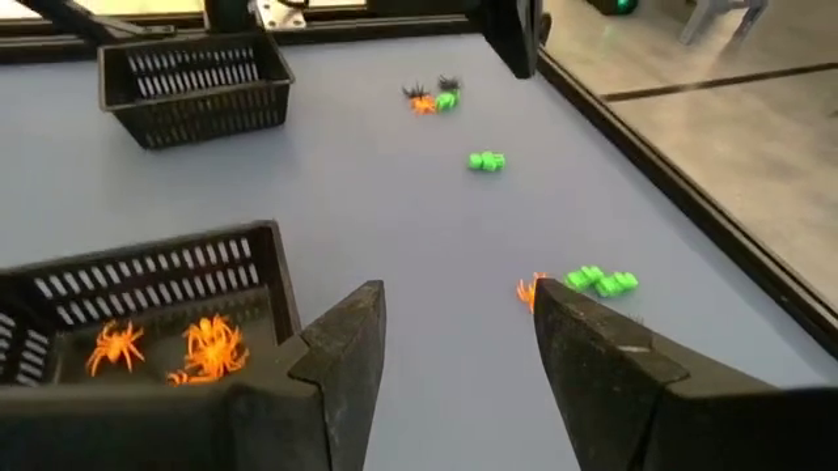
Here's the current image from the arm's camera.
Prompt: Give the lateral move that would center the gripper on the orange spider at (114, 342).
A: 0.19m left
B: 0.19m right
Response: A

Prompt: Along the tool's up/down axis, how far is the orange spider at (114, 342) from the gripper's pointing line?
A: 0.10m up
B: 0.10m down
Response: B

